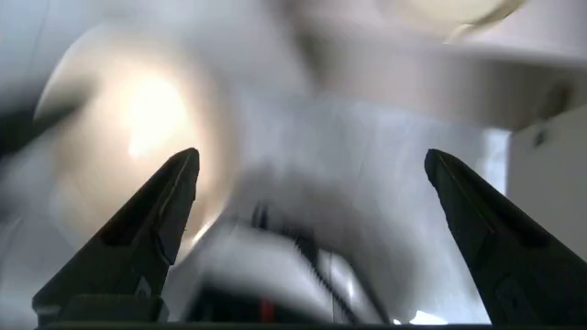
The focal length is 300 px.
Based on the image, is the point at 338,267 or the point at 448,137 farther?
the point at 448,137

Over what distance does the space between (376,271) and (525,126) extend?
0.43 meters

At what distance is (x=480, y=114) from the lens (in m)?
0.59

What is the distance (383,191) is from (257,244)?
35.3 centimetres

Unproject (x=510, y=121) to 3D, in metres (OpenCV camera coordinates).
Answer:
(0.422, -0.083, 0.575)

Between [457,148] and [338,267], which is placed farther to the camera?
[457,148]

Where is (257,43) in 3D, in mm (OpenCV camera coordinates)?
(-51, -178, 440)

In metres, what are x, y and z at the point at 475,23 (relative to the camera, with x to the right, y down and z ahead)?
(0.200, -0.154, 0.323)

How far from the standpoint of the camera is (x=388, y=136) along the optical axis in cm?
74.5

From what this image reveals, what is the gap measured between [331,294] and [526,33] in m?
0.44

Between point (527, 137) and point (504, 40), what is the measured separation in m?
0.29

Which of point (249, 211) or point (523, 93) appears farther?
point (249, 211)

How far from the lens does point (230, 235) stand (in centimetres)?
55.9

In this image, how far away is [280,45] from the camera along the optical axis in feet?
1.42

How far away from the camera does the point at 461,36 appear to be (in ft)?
1.08

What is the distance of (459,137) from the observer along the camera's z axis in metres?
0.71

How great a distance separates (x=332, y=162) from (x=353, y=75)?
221mm

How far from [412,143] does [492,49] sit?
41.6 cm

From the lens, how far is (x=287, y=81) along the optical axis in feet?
1.89

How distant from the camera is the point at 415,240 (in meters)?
0.70

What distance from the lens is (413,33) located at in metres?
0.34
